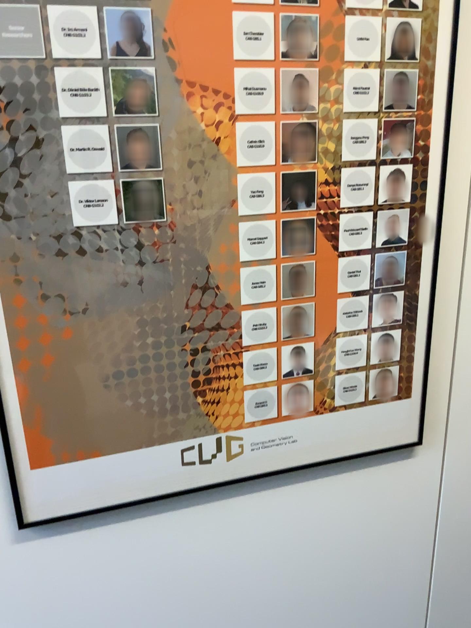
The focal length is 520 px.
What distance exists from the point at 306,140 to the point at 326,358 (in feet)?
1.49

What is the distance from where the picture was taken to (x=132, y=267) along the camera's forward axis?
95 cm

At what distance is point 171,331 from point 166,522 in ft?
1.48

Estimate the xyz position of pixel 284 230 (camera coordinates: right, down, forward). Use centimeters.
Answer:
(10, -15, 102)

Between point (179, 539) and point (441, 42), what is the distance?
1.17 metres

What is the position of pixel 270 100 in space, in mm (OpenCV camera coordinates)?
(64, -373, 945)

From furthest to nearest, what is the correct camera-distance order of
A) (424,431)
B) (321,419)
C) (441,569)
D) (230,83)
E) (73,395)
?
1. (441,569)
2. (424,431)
3. (321,419)
4. (73,395)
5. (230,83)

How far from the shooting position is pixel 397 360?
3.91ft

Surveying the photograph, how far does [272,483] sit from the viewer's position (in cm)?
121

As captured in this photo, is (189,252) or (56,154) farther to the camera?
(189,252)

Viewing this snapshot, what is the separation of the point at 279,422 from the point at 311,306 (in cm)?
27

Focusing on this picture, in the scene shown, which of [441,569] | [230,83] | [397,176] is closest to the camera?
[230,83]

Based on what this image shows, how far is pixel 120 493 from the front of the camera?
3.53 ft

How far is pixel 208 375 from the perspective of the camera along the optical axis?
1061 mm

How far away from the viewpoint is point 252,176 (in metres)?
0.97

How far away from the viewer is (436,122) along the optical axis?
1062mm

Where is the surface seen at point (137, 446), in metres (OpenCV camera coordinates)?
(-0.20, 0.28, 1.06)

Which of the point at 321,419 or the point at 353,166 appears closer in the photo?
the point at 353,166

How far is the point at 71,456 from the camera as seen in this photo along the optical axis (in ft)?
3.35

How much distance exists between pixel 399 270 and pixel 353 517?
0.64 m

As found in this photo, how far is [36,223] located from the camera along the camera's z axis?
2.91ft

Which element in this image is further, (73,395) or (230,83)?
(73,395)

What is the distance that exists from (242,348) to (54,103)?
56cm
